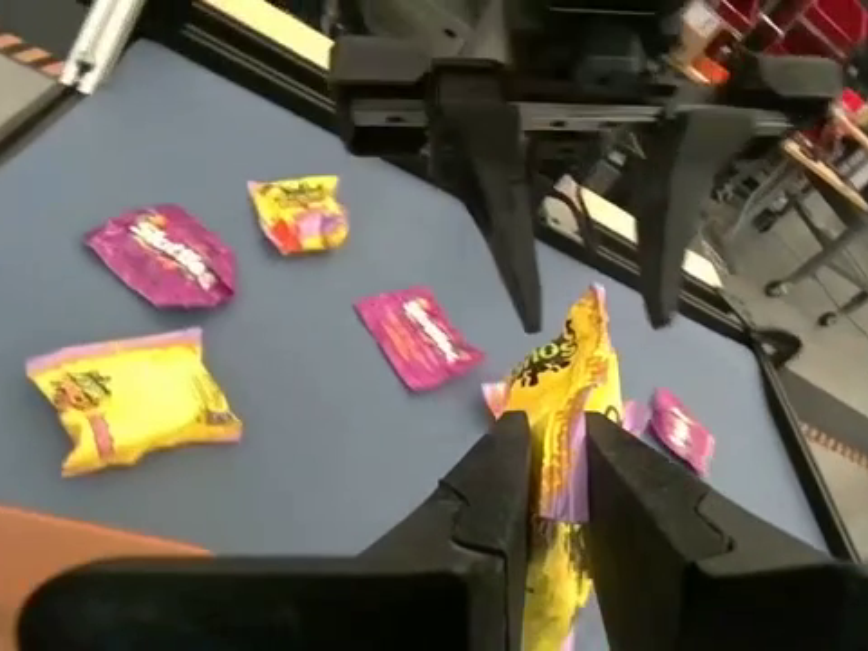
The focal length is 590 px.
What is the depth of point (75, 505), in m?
0.251
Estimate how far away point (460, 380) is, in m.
0.433
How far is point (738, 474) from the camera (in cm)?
56.3
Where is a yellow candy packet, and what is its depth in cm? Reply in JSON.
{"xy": [131, 389], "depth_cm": 27.6}
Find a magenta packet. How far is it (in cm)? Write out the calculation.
Position in the image: (172, 261)
Edges: (117, 217), (223, 301)
Apparent size = sqrt((223 - 117)**2 + (301 - 217)**2) = 135 px
Real size ~ 8.2 cm
Distance = focal length * real size / apparent size = 590 * 8.2 / 135 = 35.8 cm
